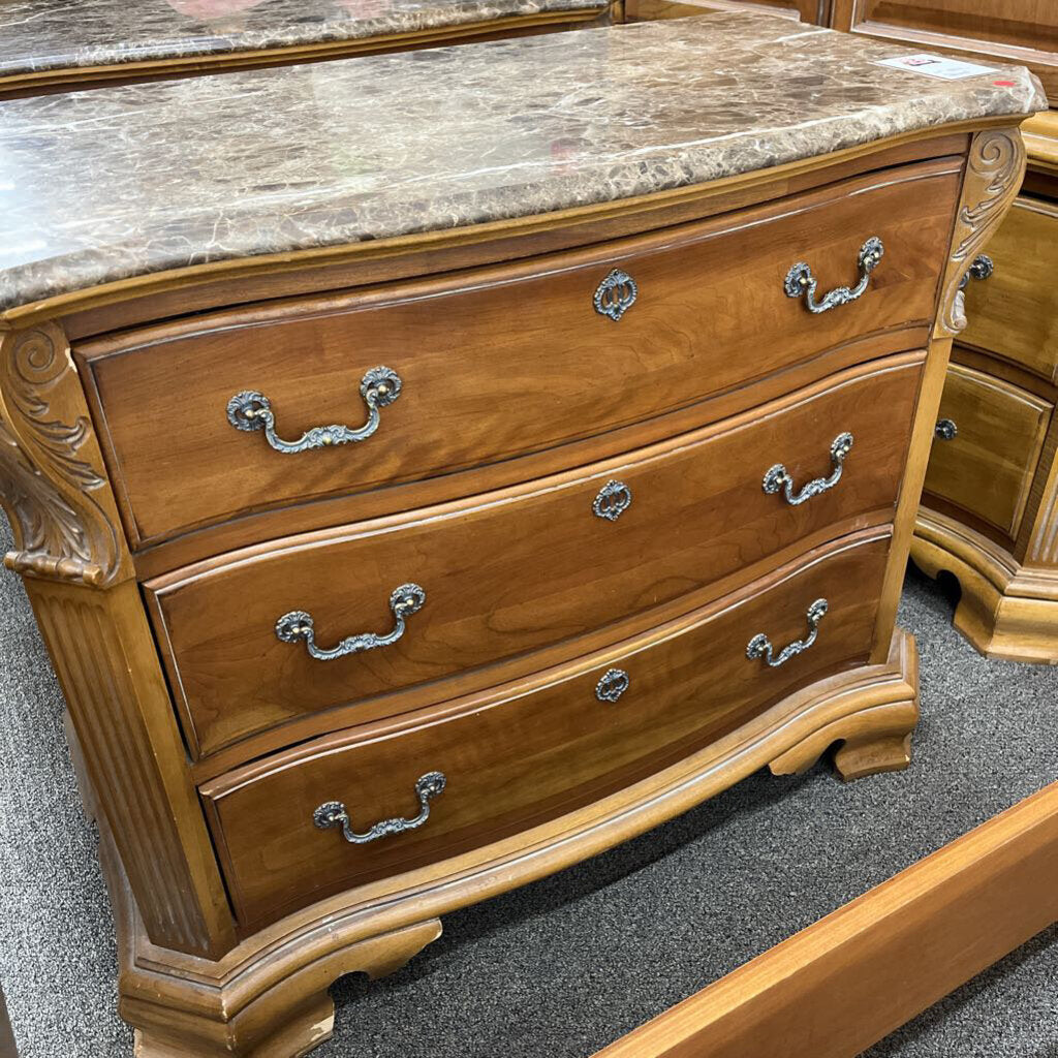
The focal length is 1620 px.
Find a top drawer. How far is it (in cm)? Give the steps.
Position in the image: (501, 350)
Edges: (107, 452), (945, 243)
Apparent size = √((945 − 107)² + (452 − 243)²) = 864 px
True size ≈ 72.6 cm
Depth = focal length × true size / apparent size = 1620 × 72.6 / 864 = 136.1 cm
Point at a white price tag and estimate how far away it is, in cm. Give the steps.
Position in the image: (936, 66)
Edges: (875, 60), (998, 71)
Apparent size = √((998 − 875)² + (71 − 60)²) = 123 px
True size ≈ 11.9 cm
Depth = focal length × true size / apparent size = 1620 × 11.9 / 123 = 156.7 cm
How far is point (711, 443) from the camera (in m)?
1.513
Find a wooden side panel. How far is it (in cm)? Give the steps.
Position in the image: (136, 759)
Edges: (70, 585), (204, 954)
Apparent size = √((204 − 70)² + (954 − 585)²) = 393 px
True size ≈ 33.5 cm
Depth = focal length × true size / apparent size = 1620 × 33.5 / 393 = 138.1 cm
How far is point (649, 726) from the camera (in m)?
1.642
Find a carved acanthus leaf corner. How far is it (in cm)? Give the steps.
Position in the image: (979, 214)
Edges: (939, 337), (1007, 129)
Apparent size = √((1007 − 939)² + (337 − 129)²) = 219 px
True size ≈ 20.8 cm
Depth = focal length × true size / apparent size = 1620 × 20.8 / 219 = 153.9 cm
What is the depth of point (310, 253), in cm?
124.2
